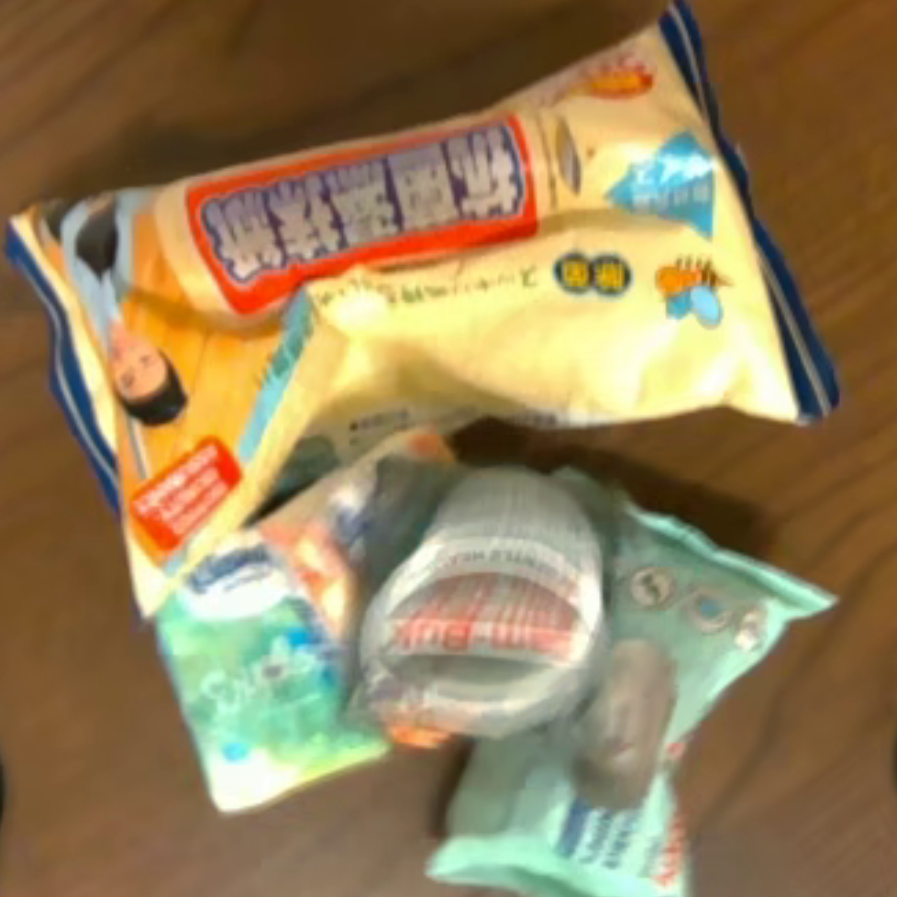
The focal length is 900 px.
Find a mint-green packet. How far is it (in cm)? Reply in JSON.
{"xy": [592, 859], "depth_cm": 23.6}
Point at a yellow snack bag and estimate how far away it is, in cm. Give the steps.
Pixel: (507, 262)
Endpoints: (74, 425), (747, 209)
Apparent size = √((747 − 74)² + (425 − 209)²) = 707 px
Actual size ≈ 17.9 cm
Depth = focal length × actual size ÷ apparent size = 900 × 17.9 ÷ 707 = 22.8 cm
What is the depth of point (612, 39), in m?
0.292
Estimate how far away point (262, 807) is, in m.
0.270
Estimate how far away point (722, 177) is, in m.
0.213
